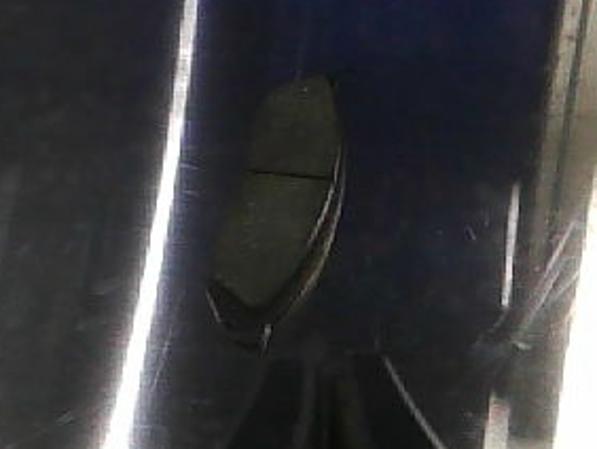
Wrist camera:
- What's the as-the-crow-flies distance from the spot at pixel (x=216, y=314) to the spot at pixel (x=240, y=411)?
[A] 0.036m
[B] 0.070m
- [A] 0.036m
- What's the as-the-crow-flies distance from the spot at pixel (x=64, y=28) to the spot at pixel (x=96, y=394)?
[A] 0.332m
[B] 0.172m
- [B] 0.172m
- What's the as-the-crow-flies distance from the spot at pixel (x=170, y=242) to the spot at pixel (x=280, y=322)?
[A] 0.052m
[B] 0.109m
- [A] 0.052m
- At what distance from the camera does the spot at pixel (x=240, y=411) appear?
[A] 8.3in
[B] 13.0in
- [B] 13.0in
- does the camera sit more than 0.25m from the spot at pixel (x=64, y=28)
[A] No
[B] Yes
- [B] Yes
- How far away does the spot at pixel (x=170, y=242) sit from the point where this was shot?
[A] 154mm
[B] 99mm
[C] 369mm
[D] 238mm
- [C] 369mm
